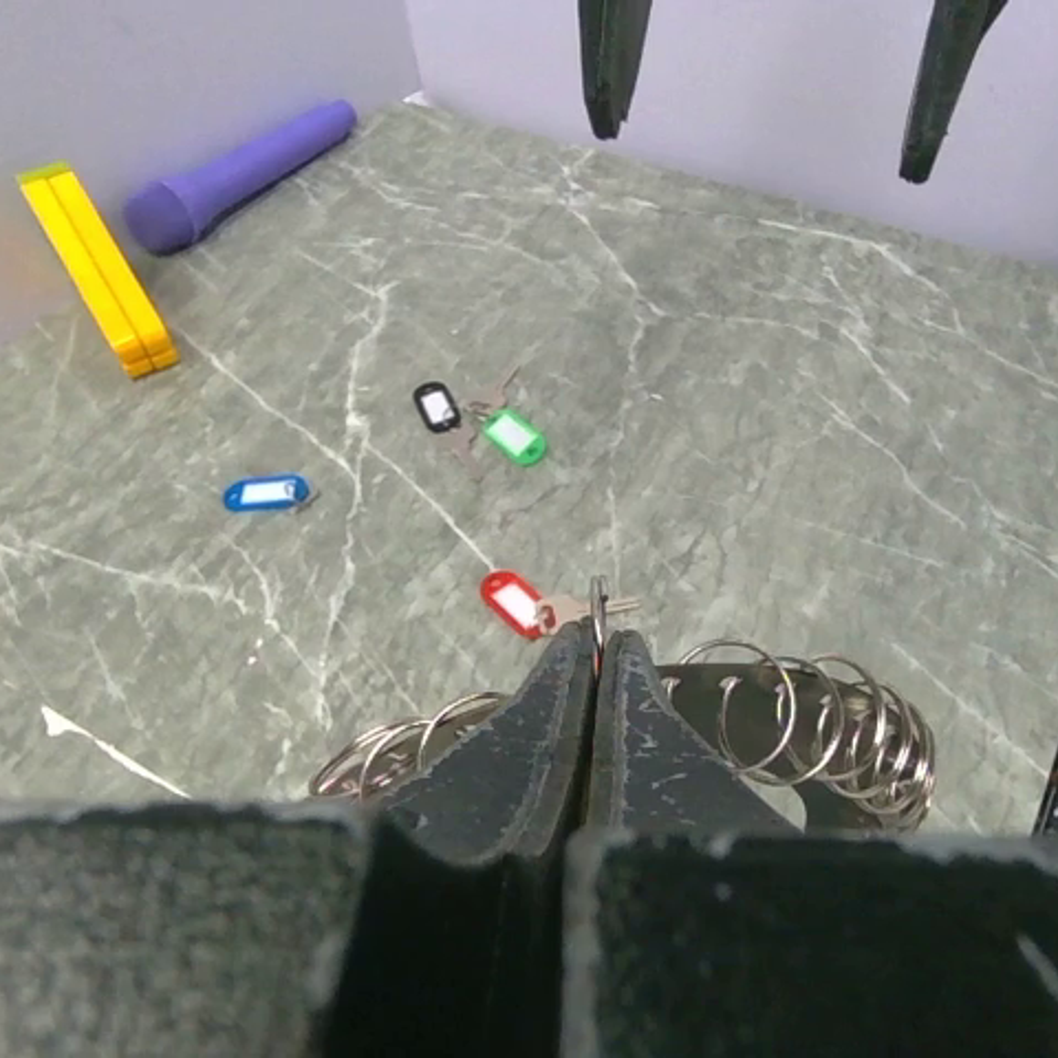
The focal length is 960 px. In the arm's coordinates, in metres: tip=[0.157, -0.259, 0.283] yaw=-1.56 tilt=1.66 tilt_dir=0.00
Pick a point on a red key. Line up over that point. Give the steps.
Red key: pixel (514, 600)
Where the gripper would land: below the picture
Gap right in the picture: about -0.067 m
Gap up in the picture: about 0.228 m
Picture right, in the arm's axes = (cos(yaw), sin(yaw)) = (cos(-1.56), sin(-1.56)) = (0.011, -1.000)
Picture up, in the arm's axes = (-sin(yaw), cos(yaw)) = (1.000, 0.011)
Move = gap right * picture right + gap up * picture up = -0.067 * (0.011, -1.000) + 0.228 * (1.000, 0.011) = (0.227, 0.070) m
New position = tip + move = (0.157, -0.259) + (0.227, 0.070) = (0.384, -0.189) m
Distance to move = sqrt(0.227^2 + 0.070^2) = 0.238 m
Already lined up (within 0.02 m)? 0.238 >= 0.02, so no
